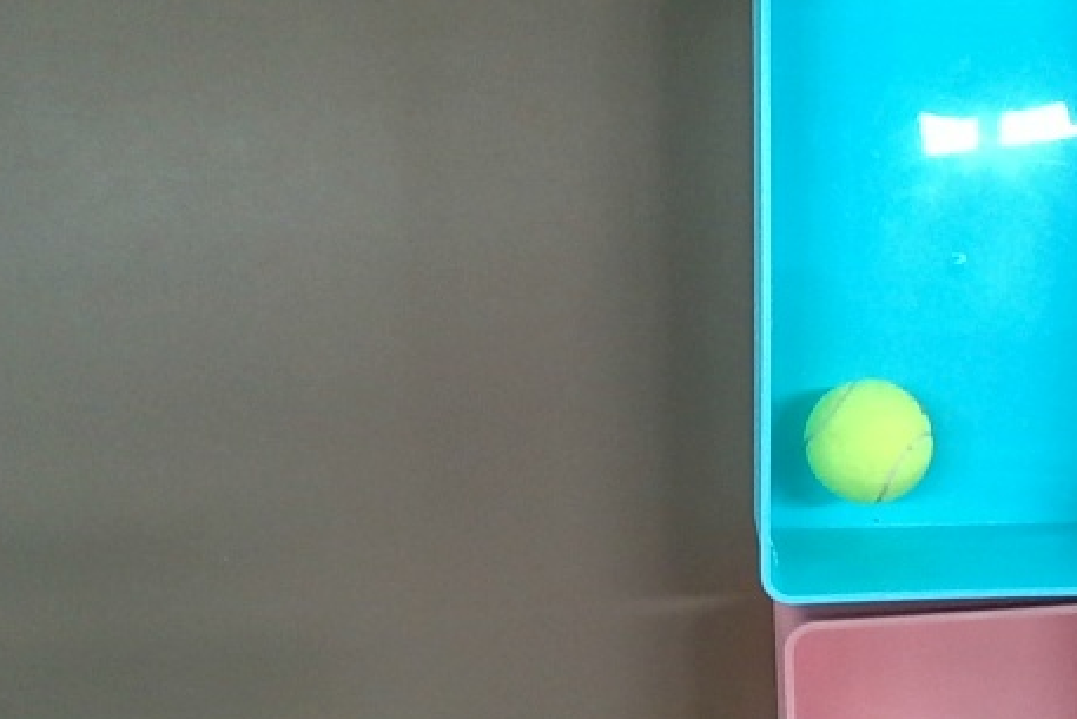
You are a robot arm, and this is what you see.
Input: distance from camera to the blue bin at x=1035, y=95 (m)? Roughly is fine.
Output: About 0.49 m.
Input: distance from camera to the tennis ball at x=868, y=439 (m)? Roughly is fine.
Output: About 0.46 m.
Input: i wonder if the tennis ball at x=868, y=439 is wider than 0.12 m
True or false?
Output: False
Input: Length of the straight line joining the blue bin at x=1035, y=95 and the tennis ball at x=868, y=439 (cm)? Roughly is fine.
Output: About 21 cm apart.
